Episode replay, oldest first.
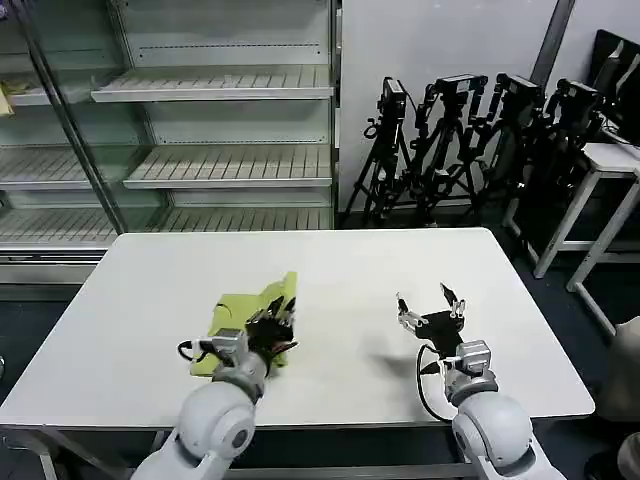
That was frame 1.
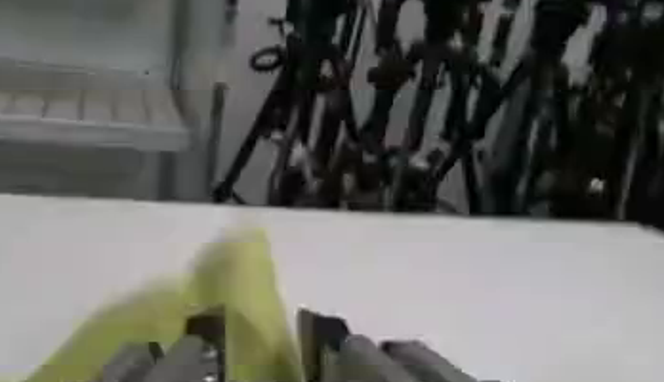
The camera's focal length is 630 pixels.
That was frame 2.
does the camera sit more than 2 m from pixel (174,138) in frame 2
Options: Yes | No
No
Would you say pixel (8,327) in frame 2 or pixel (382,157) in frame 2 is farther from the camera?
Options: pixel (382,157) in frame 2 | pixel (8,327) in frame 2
pixel (382,157) in frame 2
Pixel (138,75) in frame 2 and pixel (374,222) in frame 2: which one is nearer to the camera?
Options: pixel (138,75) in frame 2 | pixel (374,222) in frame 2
pixel (374,222) in frame 2
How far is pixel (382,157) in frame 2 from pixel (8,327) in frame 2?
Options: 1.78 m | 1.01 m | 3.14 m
1.01 m
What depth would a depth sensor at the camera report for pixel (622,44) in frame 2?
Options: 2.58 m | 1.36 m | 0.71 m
1.36 m
